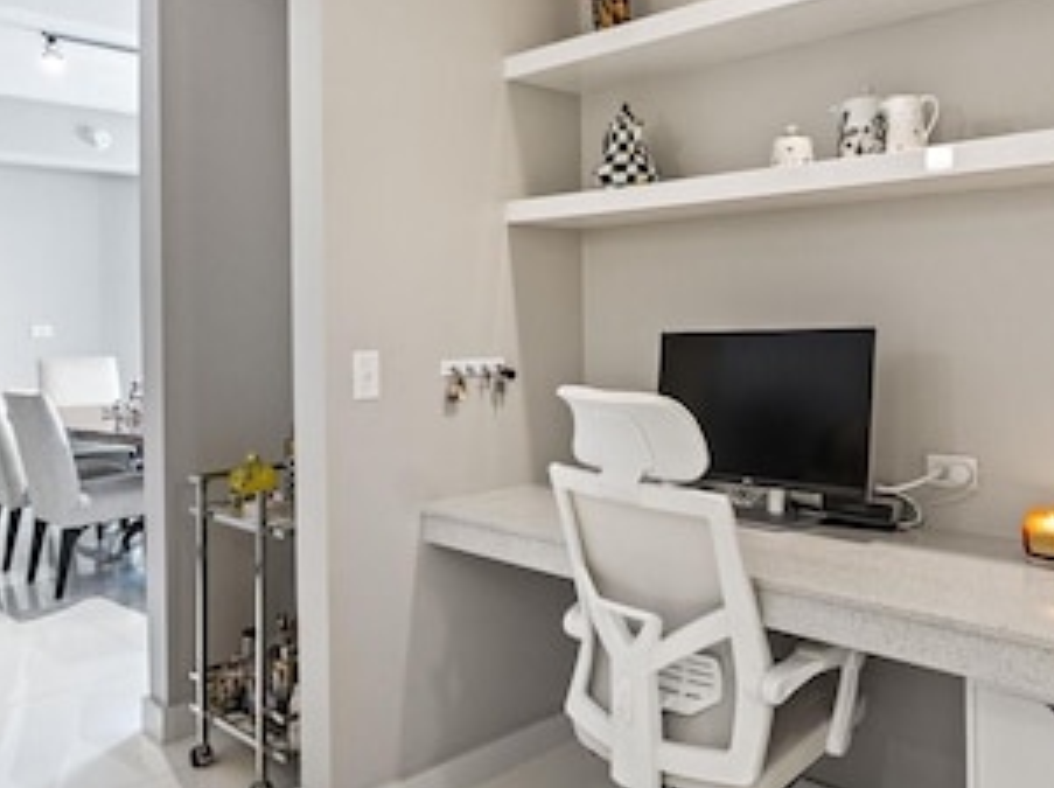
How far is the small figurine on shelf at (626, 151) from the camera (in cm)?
277.3
